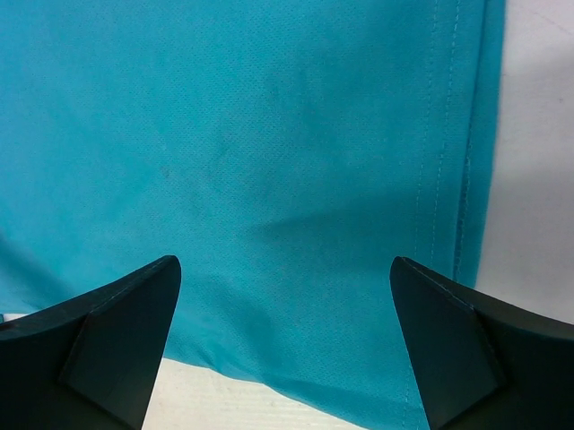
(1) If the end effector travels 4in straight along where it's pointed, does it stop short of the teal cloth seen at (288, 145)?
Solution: No.
